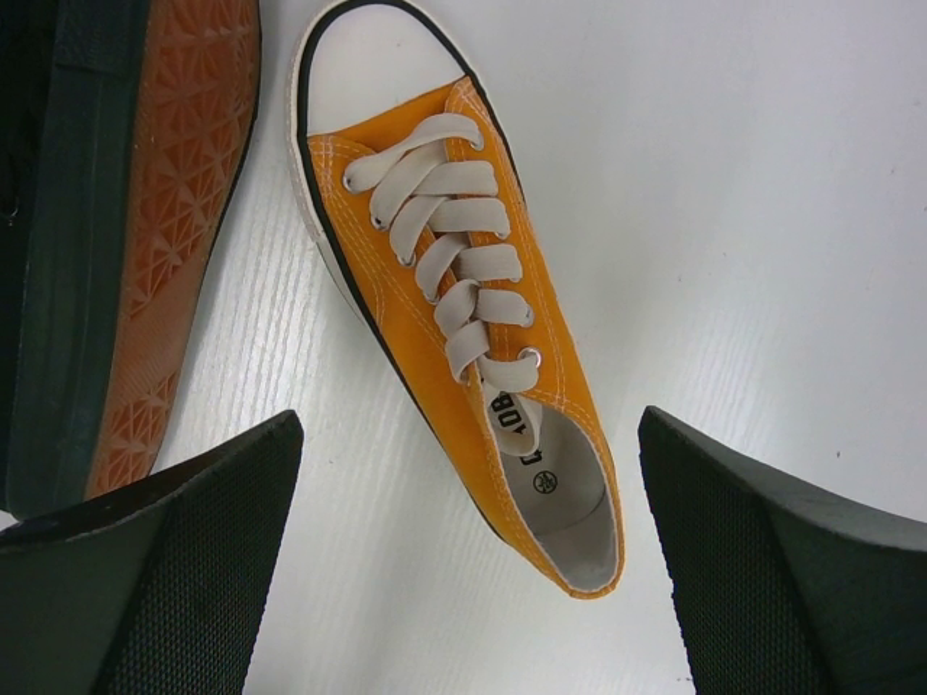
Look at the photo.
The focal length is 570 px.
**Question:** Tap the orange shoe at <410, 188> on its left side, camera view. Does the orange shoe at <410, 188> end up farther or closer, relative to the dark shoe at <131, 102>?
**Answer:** farther

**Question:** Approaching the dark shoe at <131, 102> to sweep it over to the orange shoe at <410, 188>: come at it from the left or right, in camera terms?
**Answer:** left

